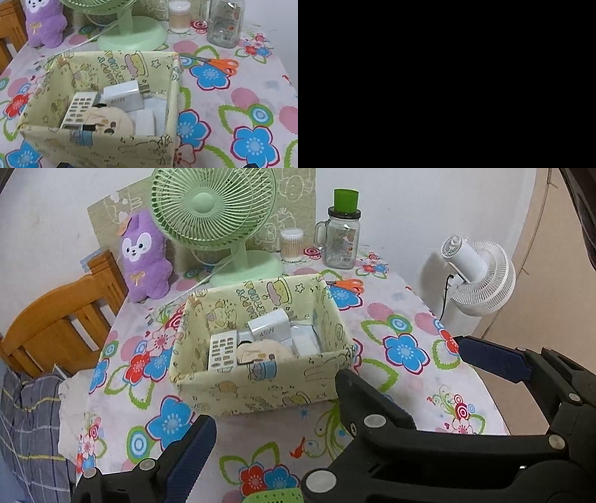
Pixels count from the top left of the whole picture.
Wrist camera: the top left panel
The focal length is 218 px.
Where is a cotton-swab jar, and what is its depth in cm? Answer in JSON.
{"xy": [180, 16], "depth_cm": 49.1}
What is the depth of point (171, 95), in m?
0.253
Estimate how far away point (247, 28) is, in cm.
53.8
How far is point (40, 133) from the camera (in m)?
0.226
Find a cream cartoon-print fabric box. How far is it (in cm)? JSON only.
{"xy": [103, 150], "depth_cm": 23.4}
